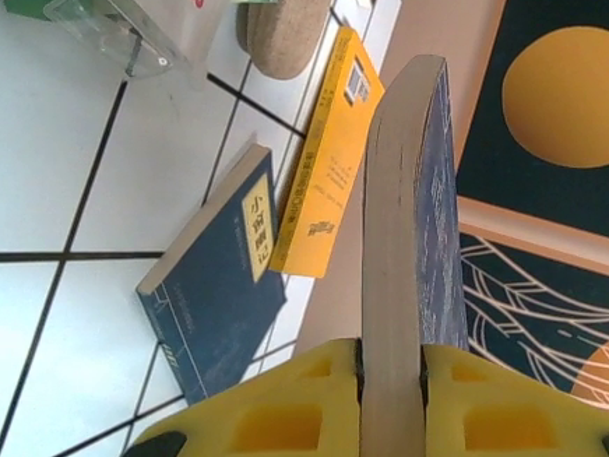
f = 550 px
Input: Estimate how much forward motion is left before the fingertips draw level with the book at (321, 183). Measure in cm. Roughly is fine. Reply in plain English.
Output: The along-axis distance from the fingertips to the book at (321, 183) works out to 35cm.
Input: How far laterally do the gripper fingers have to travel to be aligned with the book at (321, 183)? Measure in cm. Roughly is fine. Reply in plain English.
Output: With respect to the gripper tips, the lateral displacement of the book at (321, 183) is 5cm to the left.
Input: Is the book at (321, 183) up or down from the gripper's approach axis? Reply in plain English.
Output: For pointing at the book at (321, 183), the required vertical shift in the gripper frame is down.
